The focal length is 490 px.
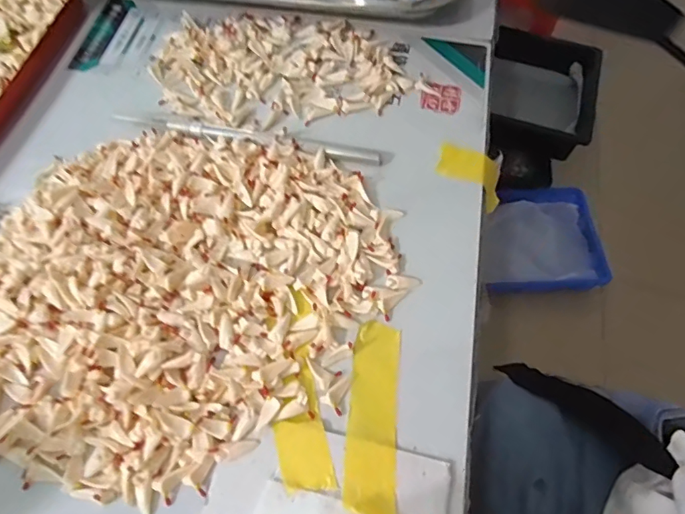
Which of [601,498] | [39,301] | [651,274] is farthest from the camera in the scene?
[651,274]

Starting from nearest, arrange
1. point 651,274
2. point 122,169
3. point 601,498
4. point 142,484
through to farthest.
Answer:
1. point 142,484
2. point 122,169
3. point 601,498
4. point 651,274

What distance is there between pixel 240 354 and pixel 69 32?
244 millimetres

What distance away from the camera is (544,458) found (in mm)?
344

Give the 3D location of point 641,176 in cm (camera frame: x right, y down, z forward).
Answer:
(89.8, -24.2, 147.6)

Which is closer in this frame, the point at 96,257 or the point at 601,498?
the point at 96,257

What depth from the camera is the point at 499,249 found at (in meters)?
1.066

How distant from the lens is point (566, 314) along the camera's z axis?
1.019 meters

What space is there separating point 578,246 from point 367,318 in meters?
0.972

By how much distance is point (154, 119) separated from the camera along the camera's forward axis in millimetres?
264

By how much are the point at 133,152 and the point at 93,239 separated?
53 millimetres

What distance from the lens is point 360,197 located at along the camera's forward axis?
0.249m

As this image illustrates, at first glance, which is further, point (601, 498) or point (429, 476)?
point (601, 498)

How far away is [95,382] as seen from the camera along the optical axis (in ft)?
0.659

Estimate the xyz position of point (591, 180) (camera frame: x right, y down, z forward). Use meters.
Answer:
(0.782, -0.241, 1.543)

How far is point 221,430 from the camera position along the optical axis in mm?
193

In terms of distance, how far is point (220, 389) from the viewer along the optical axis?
7.89 inches

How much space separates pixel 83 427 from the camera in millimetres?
194

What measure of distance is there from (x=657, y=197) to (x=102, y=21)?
1.617 metres

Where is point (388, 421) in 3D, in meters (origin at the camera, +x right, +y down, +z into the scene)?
(0.019, 0.068, 0.201)

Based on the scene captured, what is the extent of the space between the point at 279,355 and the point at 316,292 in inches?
1.29

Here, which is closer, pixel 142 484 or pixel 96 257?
pixel 142 484

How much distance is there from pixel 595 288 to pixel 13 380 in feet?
3.442
